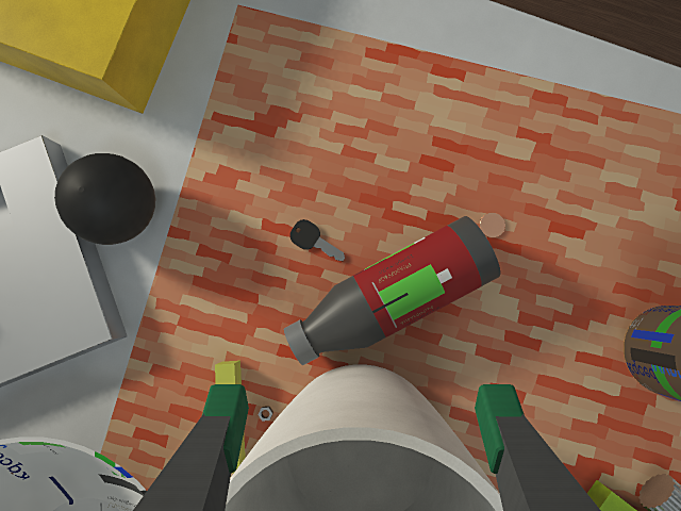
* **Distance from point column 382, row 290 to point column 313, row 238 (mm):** 80 mm
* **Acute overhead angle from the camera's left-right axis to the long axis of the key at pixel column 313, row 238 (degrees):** 33 deg
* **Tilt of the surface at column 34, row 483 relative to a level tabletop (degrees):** 45 deg
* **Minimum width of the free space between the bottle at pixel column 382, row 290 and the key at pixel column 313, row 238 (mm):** 20 mm
